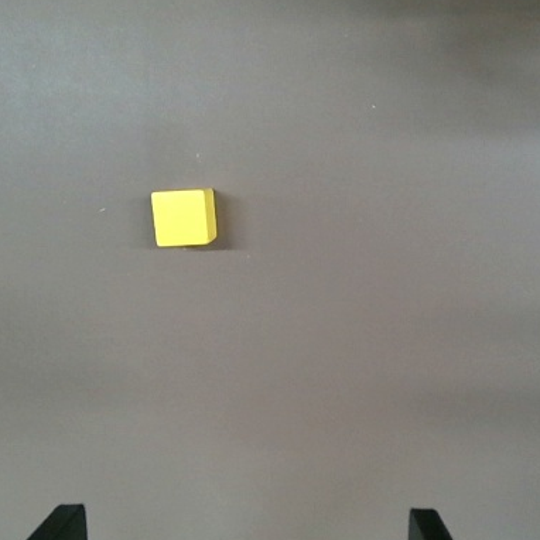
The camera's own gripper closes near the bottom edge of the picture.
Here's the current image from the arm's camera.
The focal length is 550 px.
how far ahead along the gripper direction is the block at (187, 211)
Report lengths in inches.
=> Approx. 14.0 inches
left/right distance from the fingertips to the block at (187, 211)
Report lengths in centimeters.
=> Left: 7.9 centimeters
